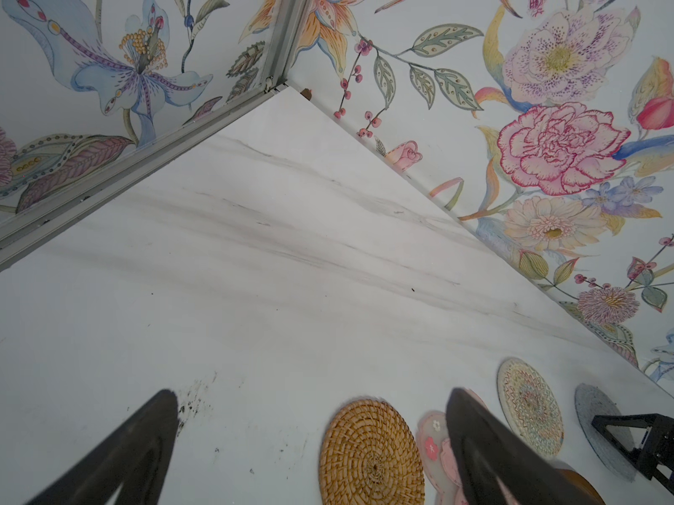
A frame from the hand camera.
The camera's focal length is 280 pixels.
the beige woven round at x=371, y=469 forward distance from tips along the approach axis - 8.0 cm
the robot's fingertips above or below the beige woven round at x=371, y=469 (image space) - above
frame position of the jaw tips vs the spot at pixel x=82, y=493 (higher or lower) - higher
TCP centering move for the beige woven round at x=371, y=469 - right by 5.4 cm, down by 19.1 cm
